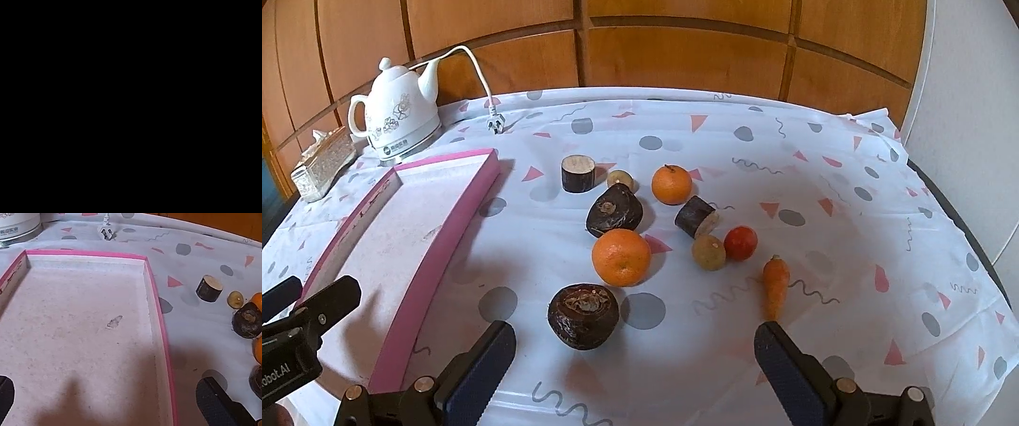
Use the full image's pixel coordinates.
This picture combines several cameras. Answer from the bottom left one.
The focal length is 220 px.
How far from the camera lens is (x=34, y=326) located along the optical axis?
222mm

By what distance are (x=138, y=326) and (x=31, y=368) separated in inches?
4.83

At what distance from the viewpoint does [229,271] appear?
1.328 feet

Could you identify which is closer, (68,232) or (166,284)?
(166,284)

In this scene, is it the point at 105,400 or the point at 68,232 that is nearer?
the point at 105,400

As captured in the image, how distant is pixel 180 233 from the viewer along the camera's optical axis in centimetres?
48.5

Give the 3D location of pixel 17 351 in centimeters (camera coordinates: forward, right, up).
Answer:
(19.5, -11.2, -3.3)

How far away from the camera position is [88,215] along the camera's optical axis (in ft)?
1.526

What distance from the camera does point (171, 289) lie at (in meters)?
0.316

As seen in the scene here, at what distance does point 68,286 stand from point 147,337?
130mm

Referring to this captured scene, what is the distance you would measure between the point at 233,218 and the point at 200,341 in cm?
43.8

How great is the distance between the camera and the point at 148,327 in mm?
246

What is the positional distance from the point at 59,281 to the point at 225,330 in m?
0.236

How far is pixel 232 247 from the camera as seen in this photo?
491mm

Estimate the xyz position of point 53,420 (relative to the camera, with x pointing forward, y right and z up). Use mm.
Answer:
(154, -60, -82)

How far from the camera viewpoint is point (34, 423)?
0.148 metres

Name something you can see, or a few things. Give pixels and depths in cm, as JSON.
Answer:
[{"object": "shallow pink-rimmed tray", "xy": [161, 335], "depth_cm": 20.6}, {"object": "plug", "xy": [107, 232], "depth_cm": 41.1}]

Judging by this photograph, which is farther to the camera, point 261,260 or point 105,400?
point 261,260
